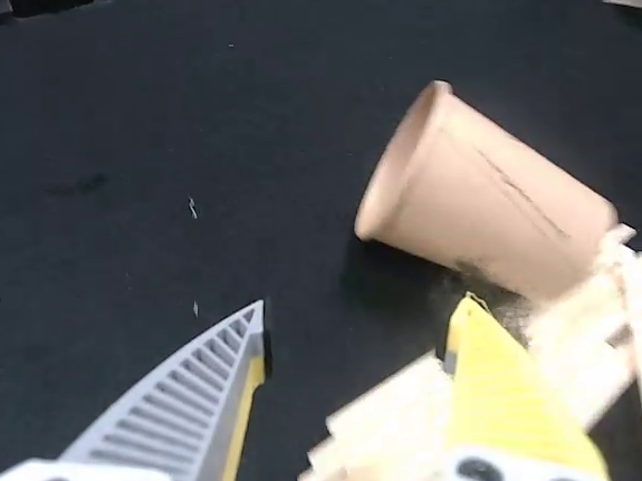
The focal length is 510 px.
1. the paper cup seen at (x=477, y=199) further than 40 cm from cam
No.
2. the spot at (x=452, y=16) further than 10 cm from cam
Yes.
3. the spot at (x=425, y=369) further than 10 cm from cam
Yes.
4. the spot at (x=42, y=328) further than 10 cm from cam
Yes.
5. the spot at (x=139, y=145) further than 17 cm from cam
Yes.
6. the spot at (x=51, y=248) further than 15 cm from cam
Yes.
